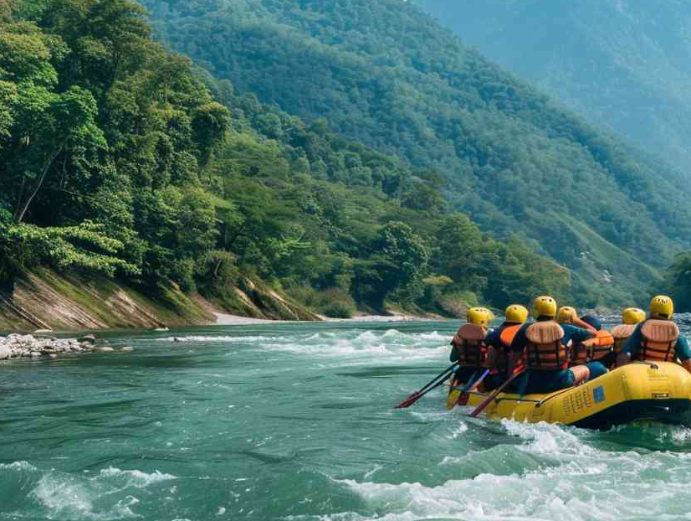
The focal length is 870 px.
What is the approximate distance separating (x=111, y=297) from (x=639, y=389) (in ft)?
95.8

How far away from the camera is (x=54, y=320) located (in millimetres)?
32257

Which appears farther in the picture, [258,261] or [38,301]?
[258,261]

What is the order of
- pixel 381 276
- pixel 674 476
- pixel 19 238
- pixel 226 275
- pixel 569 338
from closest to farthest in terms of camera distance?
pixel 674 476 → pixel 569 338 → pixel 19 238 → pixel 226 275 → pixel 381 276

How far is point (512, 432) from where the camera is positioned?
11.7m

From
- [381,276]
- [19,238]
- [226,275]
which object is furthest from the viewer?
[381,276]

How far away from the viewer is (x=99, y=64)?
126 feet

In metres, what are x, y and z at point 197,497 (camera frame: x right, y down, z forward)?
(-1.39, 2.23, 8.27)

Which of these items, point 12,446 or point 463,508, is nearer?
point 463,508

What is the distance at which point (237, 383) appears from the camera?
1759 cm

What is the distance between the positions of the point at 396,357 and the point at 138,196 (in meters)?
19.0

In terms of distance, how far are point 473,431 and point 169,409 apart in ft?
16.3

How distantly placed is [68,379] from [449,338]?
63.4ft

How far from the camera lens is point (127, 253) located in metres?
37.8

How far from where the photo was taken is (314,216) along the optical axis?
260ft

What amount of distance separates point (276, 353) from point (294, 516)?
57.8 ft

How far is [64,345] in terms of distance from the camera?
2370cm

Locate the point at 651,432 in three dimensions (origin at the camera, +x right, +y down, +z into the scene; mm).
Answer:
(3962, 2225, 11415)

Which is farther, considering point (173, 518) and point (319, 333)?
point (319, 333)

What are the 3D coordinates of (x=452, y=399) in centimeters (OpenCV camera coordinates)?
(170, 221, 1402)

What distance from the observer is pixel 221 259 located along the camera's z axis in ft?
153

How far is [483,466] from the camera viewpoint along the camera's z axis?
31.0 ft

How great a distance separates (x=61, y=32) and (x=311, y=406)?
31.1 meters
